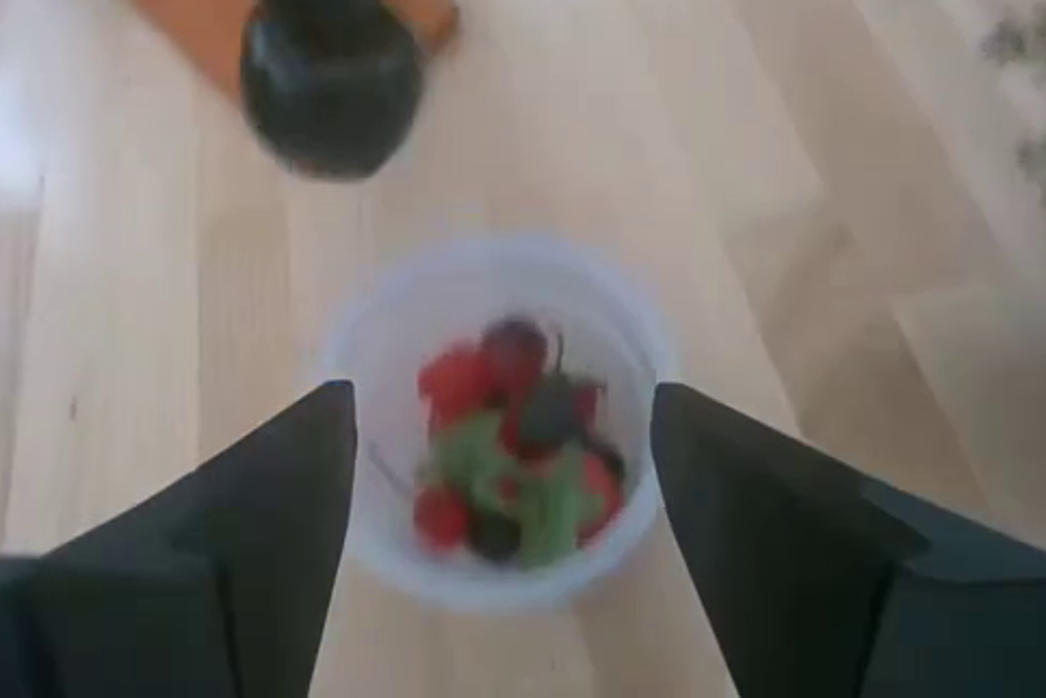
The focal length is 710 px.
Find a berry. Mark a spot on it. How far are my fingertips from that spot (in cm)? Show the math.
Where the fingertips would meet: at (517, 424), depth ≈ 10.9 cm
Berry: at (440, 510), depth ≈ 22.8 cm
Ahead = object depth - fingertip depth = 22.8 - 10.9 = 11.9 cm
Right of the fingertips ≈ -1.3 cm
Down from the fingertips ≈ 4.8 cm
Distance = √(ahead² + right² + down²) = √(11.9² + (-1.3)² + 4.8²) = 12.9 cm
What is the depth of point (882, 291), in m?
0.264
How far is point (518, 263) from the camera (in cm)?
21.0
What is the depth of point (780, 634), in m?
0.075
